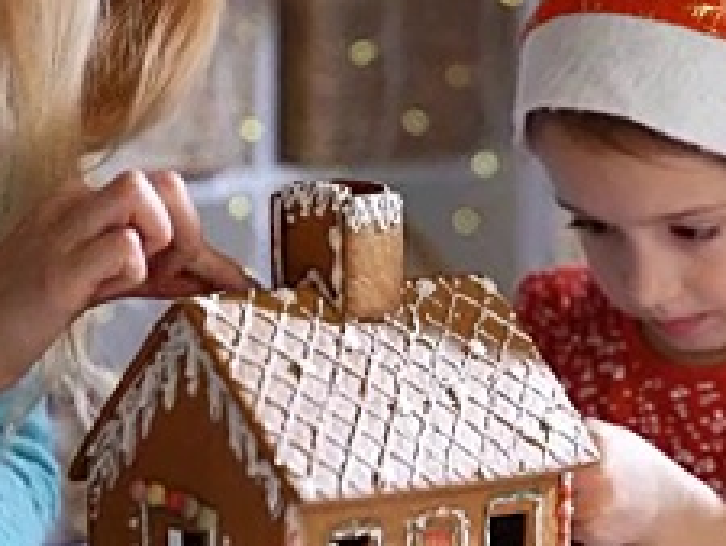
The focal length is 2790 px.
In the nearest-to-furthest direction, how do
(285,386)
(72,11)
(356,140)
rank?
(285,386)
(72,11)
(356,140)

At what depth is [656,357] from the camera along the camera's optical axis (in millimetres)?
2054

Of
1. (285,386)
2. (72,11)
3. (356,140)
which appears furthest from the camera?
(356,140)

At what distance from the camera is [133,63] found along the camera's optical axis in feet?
5.83

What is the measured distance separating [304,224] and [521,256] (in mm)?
2106

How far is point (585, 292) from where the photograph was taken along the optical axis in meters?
2.14

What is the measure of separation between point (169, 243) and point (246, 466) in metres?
0.20

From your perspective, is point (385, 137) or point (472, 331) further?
point (385, 137)

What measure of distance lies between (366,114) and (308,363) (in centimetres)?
183

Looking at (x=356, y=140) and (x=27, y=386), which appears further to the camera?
(x=356, y=140)

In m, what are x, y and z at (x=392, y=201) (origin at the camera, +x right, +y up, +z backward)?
(0.01, 0.04, -1.43)

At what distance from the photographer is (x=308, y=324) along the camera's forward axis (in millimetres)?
1375

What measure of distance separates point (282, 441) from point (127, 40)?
54 cm

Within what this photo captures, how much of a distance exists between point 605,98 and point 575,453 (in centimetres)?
47

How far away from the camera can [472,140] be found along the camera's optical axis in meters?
3.41

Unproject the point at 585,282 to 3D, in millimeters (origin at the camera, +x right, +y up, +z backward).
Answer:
(172, -7, -2150)

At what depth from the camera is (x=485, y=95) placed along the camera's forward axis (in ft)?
11.2

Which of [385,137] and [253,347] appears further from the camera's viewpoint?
[385,137]

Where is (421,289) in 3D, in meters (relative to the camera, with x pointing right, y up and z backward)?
(0.03, -0.01, -1.44)

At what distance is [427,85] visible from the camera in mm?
3285

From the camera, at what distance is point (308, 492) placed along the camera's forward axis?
4.23ft

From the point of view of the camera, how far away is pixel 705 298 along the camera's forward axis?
1.91 m

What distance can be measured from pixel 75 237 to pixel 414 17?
6.06 ft
